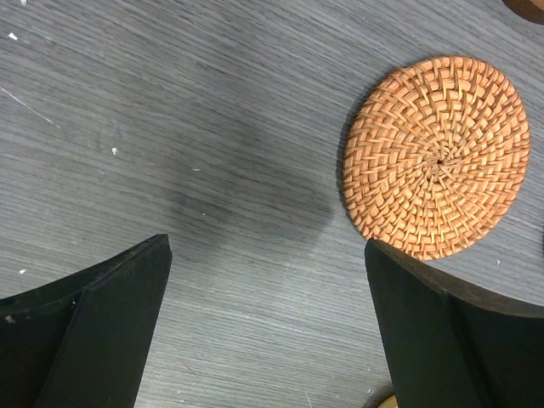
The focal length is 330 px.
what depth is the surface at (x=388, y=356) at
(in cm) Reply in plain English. The surface at (x=388, y=356) lies at roughly 12.1cm from the camera.
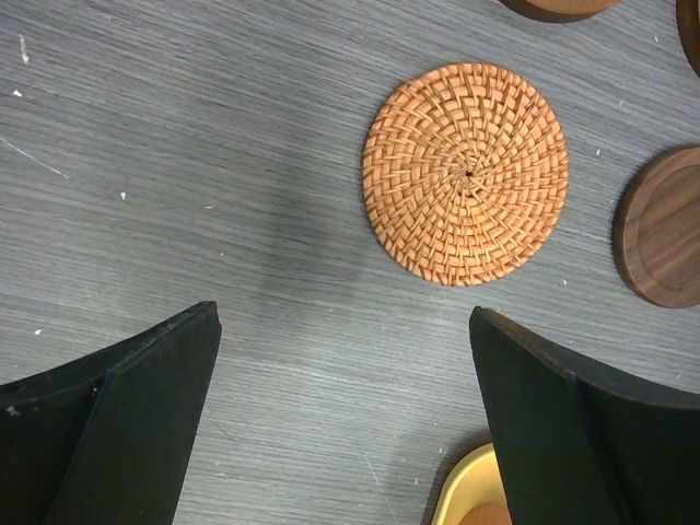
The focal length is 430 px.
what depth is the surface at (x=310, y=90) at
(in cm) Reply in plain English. The surface at (x=310, y=90) lies at roughly 19.3cm from the camera.
